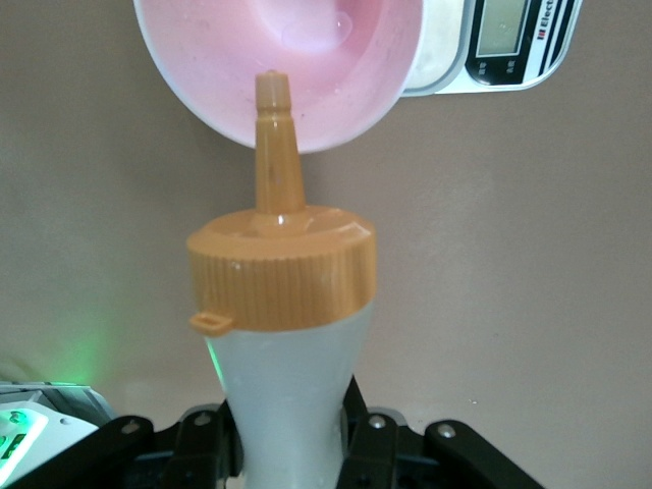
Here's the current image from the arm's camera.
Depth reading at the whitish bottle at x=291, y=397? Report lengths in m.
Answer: 0.109
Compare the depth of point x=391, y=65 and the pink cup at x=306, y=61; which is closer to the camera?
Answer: point x=391, y=65
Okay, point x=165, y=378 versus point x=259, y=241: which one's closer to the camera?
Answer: point x=259, y=241
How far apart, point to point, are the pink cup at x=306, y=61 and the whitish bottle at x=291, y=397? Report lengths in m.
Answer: 0.147
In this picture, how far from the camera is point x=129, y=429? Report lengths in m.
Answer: 0.107
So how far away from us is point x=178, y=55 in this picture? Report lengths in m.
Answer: 0.116
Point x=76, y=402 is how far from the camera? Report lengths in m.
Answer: 0.476
